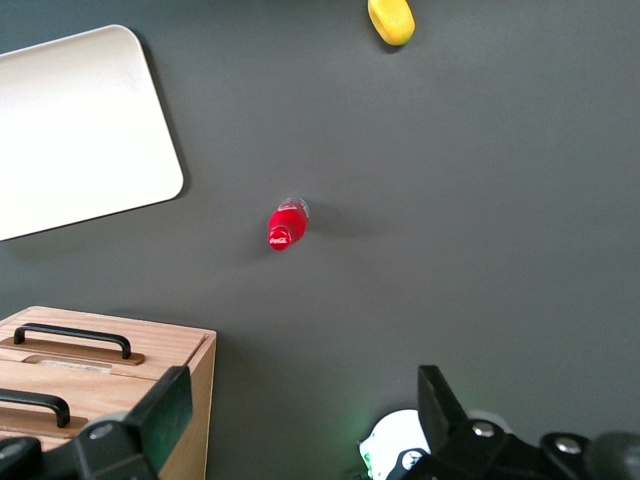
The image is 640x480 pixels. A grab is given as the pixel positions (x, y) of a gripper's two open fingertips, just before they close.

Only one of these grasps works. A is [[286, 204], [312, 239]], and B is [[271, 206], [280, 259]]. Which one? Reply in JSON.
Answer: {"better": "B", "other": "slips"}

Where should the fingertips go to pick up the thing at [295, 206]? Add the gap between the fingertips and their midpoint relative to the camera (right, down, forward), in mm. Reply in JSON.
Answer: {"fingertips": [[260, 224], [308, 233]], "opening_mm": 65, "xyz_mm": [-54, -15, 517]}

